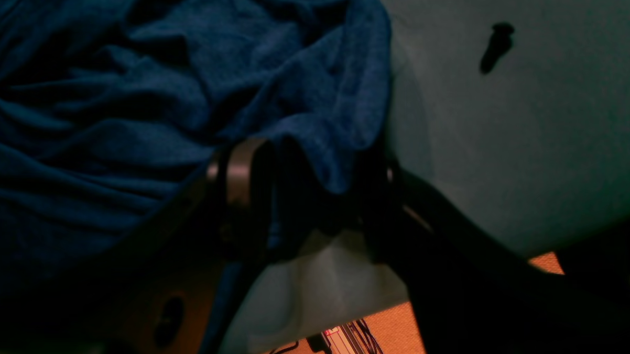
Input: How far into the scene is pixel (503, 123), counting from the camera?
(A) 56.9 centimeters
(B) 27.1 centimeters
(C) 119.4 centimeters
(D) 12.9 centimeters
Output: D
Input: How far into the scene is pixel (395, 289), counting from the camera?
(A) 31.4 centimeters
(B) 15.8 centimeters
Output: B
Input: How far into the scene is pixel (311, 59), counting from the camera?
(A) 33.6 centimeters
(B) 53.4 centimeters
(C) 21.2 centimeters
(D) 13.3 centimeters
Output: D
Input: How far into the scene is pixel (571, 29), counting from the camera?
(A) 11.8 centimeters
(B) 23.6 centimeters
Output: A
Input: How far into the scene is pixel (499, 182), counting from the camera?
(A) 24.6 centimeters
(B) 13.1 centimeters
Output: B
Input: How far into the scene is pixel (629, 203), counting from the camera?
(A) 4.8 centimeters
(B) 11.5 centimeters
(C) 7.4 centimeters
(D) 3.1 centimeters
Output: B
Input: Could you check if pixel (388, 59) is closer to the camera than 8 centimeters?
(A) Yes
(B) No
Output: B
